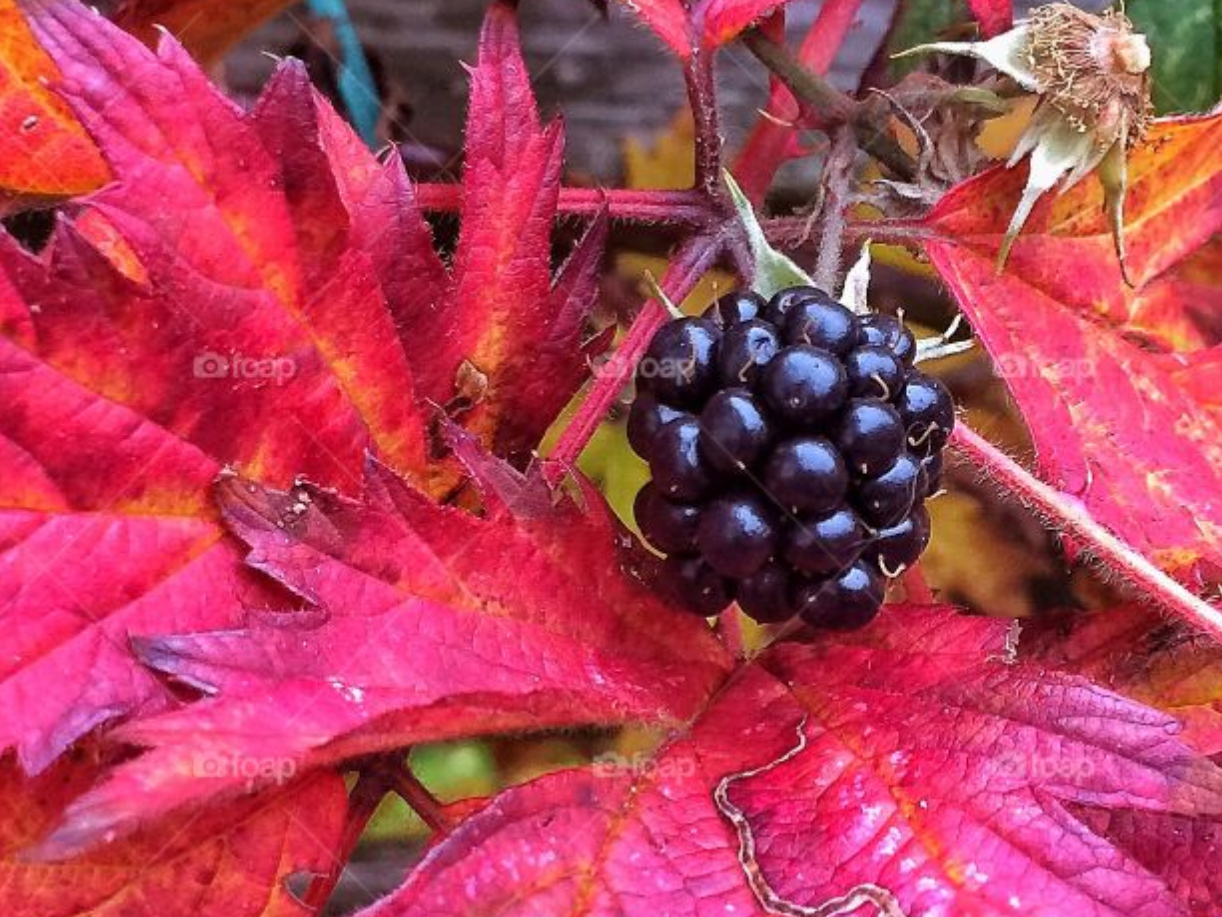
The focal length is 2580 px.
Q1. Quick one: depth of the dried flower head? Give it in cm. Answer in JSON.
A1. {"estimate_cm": 16.4}

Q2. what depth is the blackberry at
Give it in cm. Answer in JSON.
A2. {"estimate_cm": 15.0}

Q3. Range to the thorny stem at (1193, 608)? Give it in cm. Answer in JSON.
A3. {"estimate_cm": 15.9}

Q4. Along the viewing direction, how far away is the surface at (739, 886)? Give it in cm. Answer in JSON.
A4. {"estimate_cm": 14.8}

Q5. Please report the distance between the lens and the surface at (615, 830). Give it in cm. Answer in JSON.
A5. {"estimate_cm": 15.1}

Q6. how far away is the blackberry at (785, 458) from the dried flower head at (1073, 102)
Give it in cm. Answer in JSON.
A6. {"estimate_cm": 3.3}

